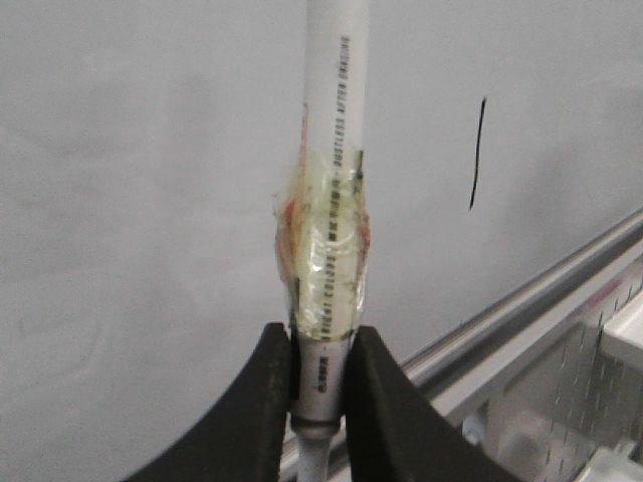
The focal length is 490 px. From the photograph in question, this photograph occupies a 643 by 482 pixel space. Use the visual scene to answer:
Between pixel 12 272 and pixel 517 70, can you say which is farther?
pixel 517 70

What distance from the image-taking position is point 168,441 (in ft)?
0.569

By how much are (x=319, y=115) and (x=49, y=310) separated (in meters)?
0.093

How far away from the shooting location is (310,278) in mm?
109

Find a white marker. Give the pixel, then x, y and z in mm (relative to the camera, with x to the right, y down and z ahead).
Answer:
[336,121], at (3, -22, 107)

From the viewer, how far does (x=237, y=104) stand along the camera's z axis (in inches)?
6.34

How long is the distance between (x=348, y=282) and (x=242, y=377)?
0.033 m

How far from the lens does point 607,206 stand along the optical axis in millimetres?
417

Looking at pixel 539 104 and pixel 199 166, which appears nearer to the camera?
pixel 199 166

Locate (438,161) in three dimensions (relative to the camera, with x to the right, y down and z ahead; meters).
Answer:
(0.056, -0.029, 0.239)

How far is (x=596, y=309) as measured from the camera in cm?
46.7

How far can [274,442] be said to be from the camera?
0.231 feet

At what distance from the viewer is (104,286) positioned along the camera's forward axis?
14.5 centimetres

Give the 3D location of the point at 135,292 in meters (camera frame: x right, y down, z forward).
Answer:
(-0.057, 0.022, 0.152)

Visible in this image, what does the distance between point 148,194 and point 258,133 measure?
0.043 metres

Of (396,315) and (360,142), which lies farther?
(396,315)

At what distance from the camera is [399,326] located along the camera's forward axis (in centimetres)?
25.0

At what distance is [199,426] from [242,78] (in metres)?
0.116
